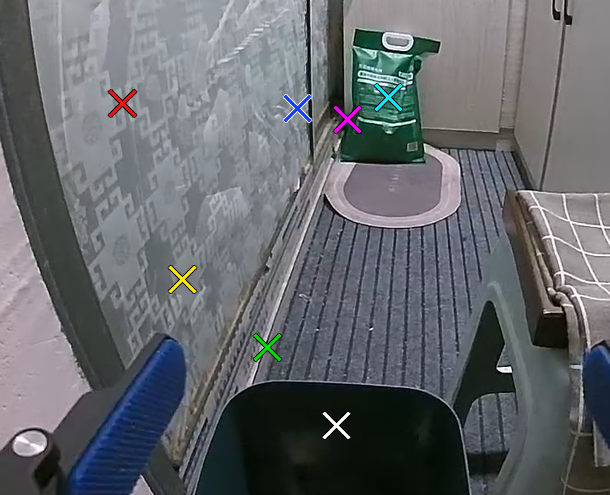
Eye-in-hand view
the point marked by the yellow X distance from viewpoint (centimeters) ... 57.1
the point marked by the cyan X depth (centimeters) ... 145.2
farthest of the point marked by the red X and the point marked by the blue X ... point marked by the blue X
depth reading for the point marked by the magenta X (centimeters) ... 160.3
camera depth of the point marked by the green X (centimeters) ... 86.4
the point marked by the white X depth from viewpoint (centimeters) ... 49.1
